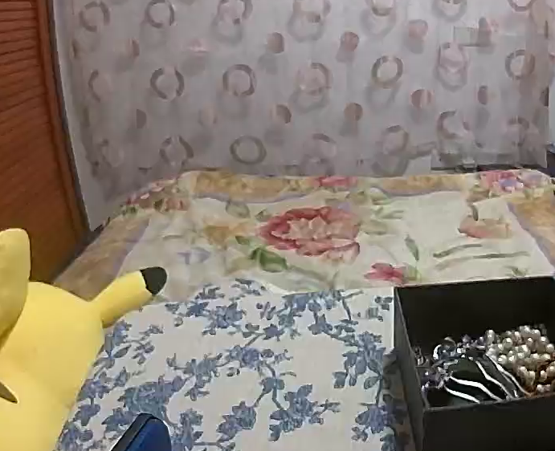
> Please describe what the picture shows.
The picture shows a bed with a floral cover in front of a circle-patterned curtain, with a yellow plush toy on the left and an open black box of beaded jewellery on the right, near a white cloth with blue flowers.
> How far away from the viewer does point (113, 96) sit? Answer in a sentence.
Its depth is about 2.16 m.
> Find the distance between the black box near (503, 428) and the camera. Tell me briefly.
0.24 m or so.
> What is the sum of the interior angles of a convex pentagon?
The interior angles of a convex pentagon sum to 540 degrees.
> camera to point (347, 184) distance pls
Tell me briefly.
Estimated at 1.51 m.
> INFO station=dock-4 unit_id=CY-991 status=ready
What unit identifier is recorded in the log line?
The unit identifier is CY-991.
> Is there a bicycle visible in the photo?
No, there is no bicycle visible in the photo.
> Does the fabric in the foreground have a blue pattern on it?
Yes, the fabric in the foreground has a blue floral pattern.
